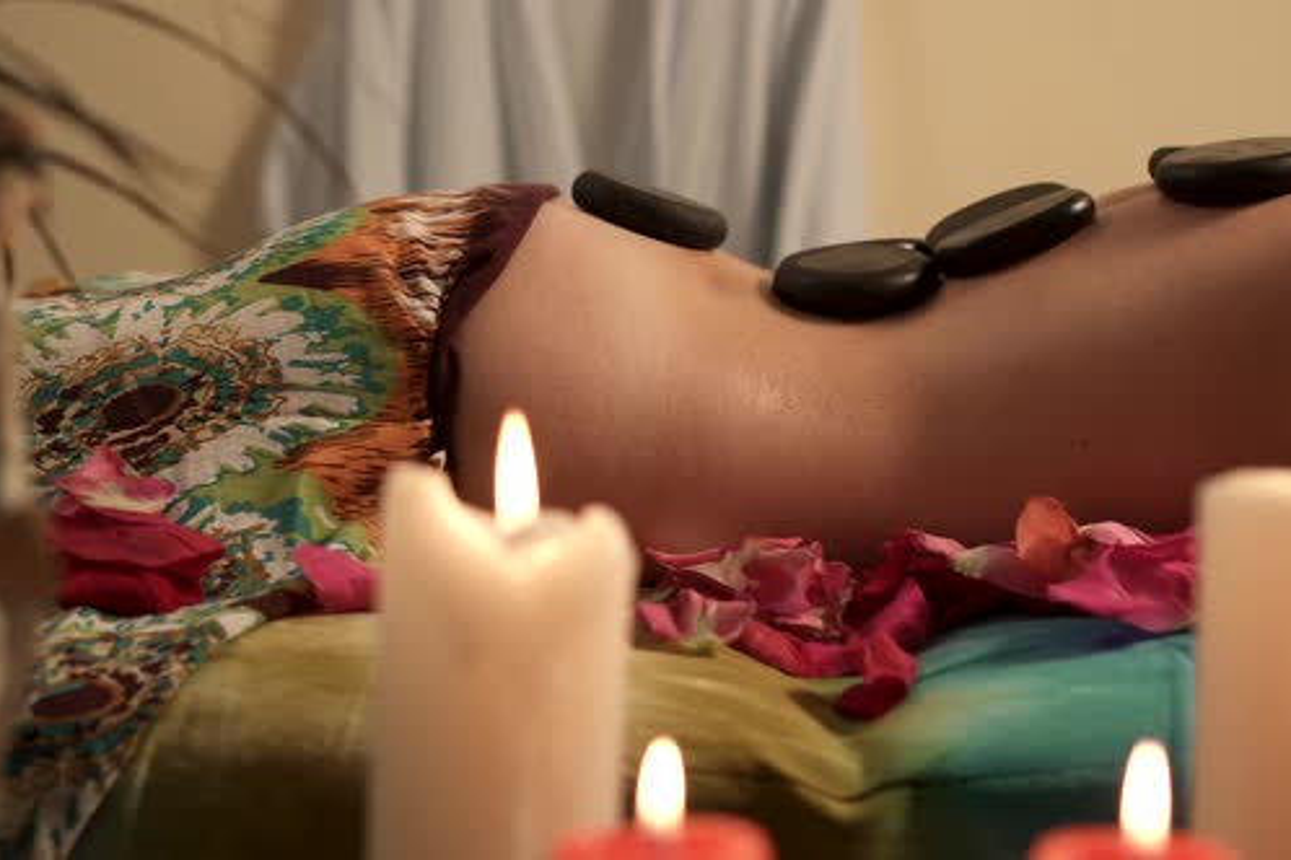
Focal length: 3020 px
What is the depth value of the candle flame at (514, 475)? (Unit: centimeters)
78.0 centimeters

What is the depth value of the smooth black massage stone at (1243, 169)? (Unit: centimeters)
130.6 centimeters

What is the depth value of the pink rose petal at (1136, 584)? (Unit: centimeters)
115.2 centimeters

